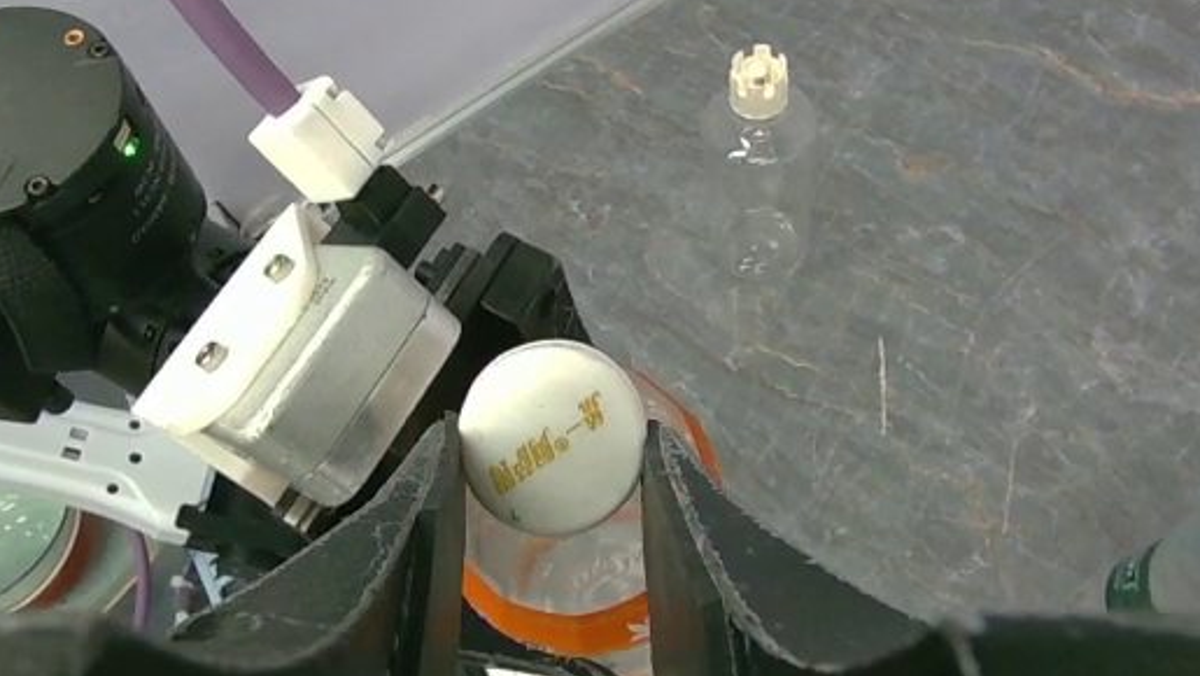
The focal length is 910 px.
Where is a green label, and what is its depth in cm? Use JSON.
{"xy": [1128, 583], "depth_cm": 43.5}
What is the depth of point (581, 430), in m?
0.14
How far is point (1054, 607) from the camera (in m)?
0.52
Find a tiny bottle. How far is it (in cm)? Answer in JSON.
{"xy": [763, 134], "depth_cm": 52.6}
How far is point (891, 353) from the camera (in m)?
0.60
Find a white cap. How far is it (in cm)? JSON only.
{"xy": [555, 413], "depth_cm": 14.1}
